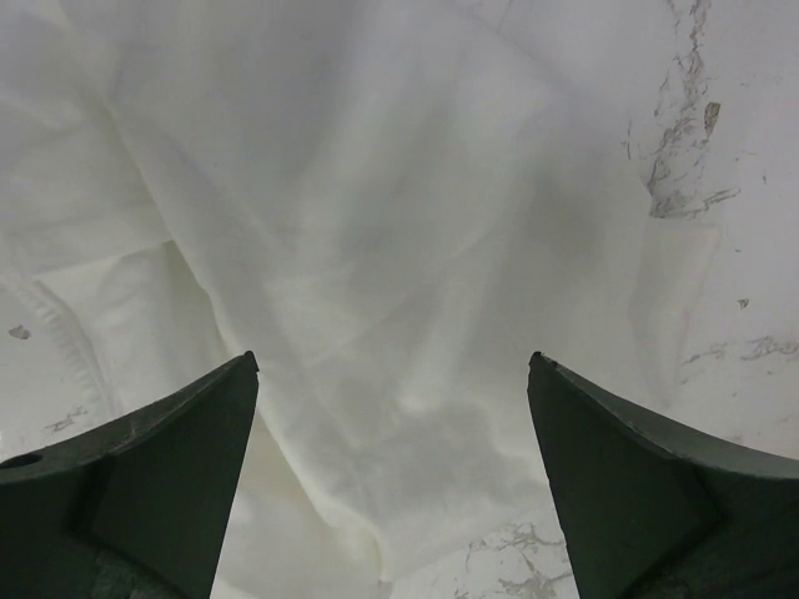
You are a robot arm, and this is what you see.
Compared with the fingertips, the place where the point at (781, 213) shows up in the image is higher.
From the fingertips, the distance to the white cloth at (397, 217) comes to 8 centimeters.
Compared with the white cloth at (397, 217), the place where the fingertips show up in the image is lower.
